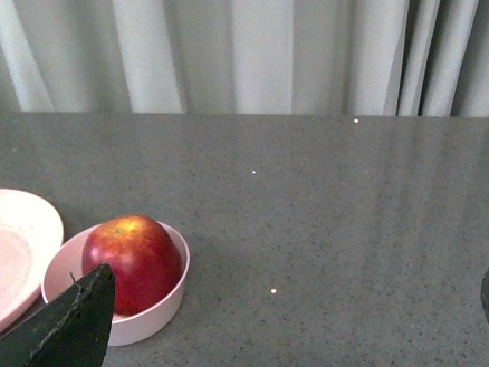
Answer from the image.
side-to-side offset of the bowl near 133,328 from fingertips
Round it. 0.11m left
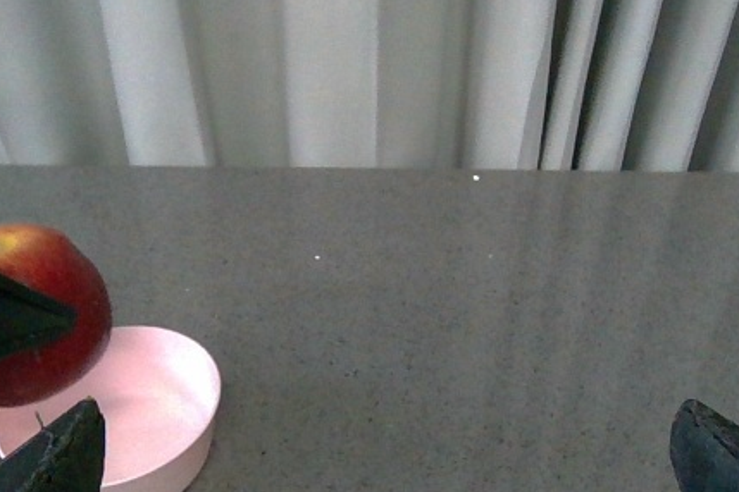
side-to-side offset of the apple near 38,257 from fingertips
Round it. 0.14m left
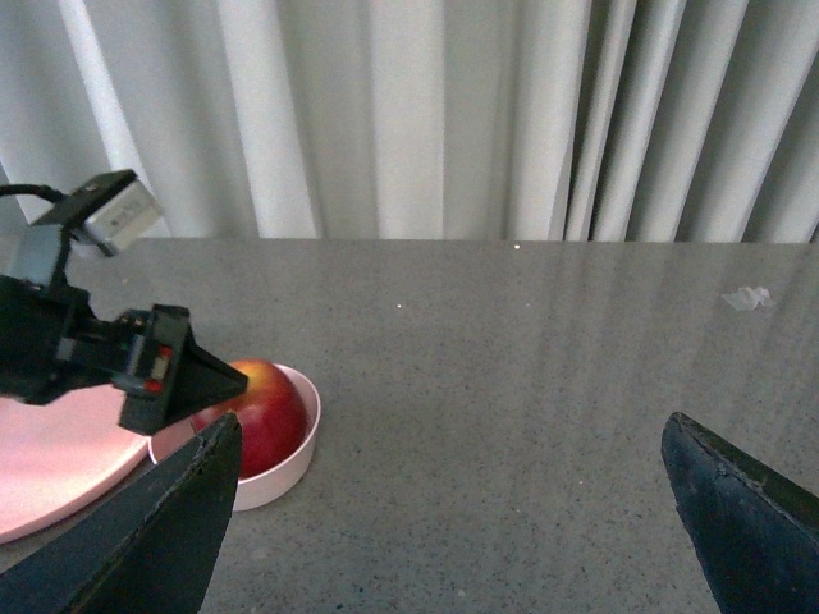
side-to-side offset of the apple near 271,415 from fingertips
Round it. 0.10m left
